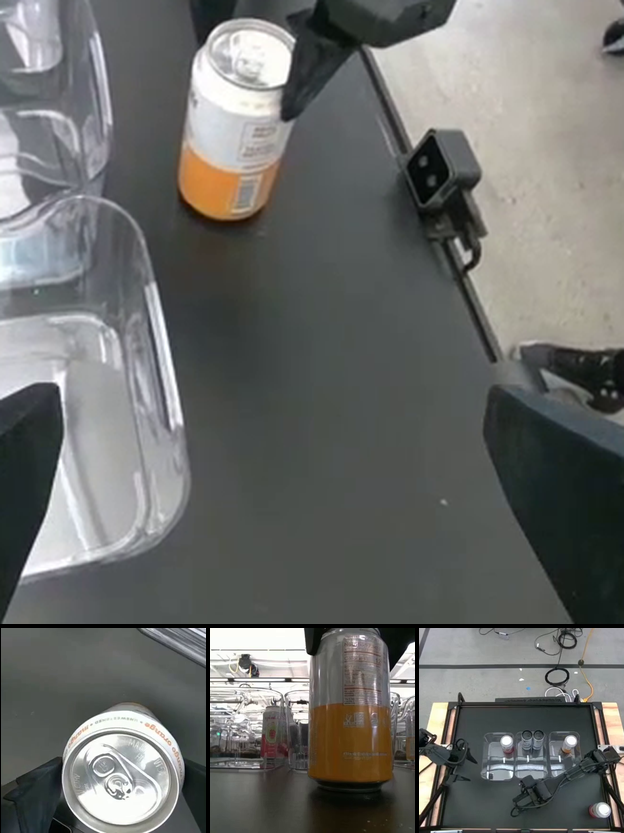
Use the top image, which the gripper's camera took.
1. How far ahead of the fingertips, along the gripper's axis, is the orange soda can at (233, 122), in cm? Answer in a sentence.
The forward offset of the orange soda can at (233, 122) from the gripper's fingertips along the tool axis is 26.3 centimetres.
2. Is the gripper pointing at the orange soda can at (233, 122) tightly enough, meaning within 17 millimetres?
no
